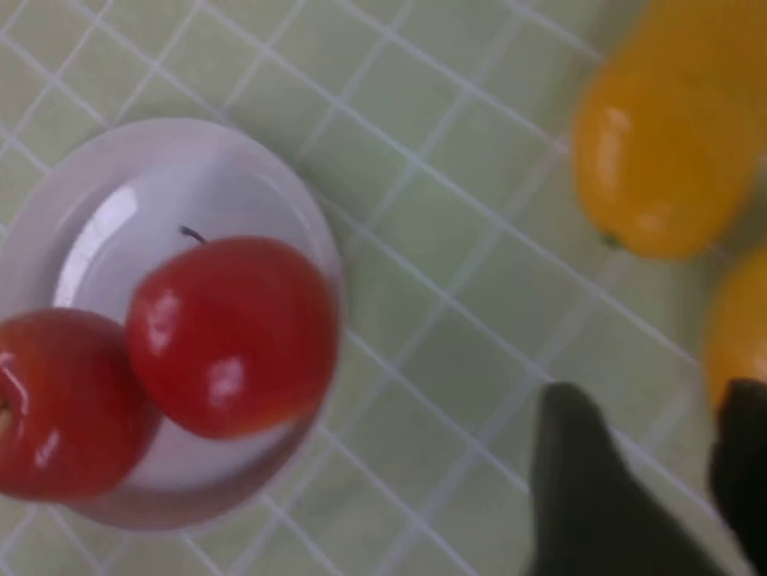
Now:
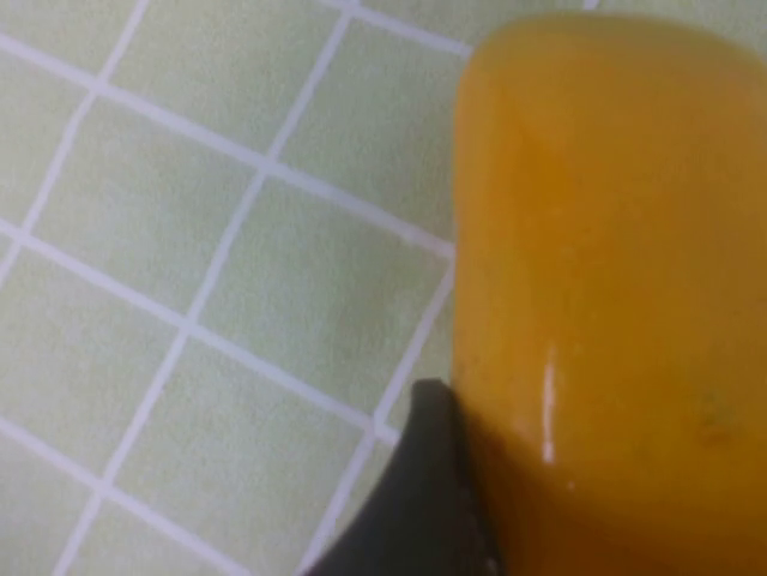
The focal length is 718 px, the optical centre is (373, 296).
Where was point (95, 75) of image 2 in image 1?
out of view
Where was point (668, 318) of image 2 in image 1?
[684, 59]
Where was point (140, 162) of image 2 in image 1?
[447, 0]
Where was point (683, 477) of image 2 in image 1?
[675, 111]
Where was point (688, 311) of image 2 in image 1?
[692, 58]
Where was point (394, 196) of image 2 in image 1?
[576, 33]
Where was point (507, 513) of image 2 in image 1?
on the gripper
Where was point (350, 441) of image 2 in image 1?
[528, 148]
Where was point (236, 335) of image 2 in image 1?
[481, 91]
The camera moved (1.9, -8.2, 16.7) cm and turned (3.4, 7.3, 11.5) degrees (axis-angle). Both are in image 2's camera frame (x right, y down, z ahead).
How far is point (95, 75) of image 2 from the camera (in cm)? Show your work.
Match in image 1: out of view, so can't triangulate
Depth ≈ 16.9 cm
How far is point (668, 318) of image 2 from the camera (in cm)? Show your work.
Match in image 1: (684, 59)
Lens distortion: small
Without the rotation = (684, 59) rotated by (-3.4, -7.3, -11.5) degrees = (531, 69)
Shift in y = 69 - 318 = -249 px
Pixels from centre = 69 - 296 = -227 px
Depth = (focal length × move down - pixels from centre × move ahead) / shift = (718 × (-8.2) - (-227) × 16.7) / (-249) = (-5887.6 - (-3790.9)) / (-249) = -2096.7 / (-249) = 8.4 cm
